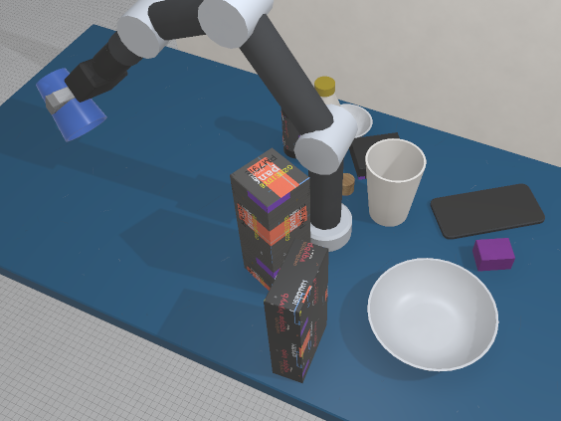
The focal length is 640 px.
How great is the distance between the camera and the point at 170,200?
1.00m

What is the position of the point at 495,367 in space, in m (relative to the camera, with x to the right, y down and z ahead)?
(0.276, 0.201, 0.794)

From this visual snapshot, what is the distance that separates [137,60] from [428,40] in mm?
641

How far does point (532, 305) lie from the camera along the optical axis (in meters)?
0.85

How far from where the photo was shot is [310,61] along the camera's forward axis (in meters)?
1.45

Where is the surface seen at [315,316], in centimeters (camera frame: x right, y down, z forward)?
(4.2, 12.7, 75.2)

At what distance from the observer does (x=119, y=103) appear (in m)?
1.15

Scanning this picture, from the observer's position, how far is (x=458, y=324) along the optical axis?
0.83 metres

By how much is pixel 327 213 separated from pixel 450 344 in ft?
0.79

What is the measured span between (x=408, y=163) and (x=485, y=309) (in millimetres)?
238

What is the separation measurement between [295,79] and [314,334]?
0.31 m

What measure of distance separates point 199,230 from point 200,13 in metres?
0.36

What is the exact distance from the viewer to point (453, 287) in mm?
852

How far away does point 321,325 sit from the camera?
0.81 meters

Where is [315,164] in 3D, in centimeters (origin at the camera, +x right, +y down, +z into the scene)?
(4.4, -5.7, 79.2)

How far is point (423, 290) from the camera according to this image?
0.86 m

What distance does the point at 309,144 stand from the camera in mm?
770
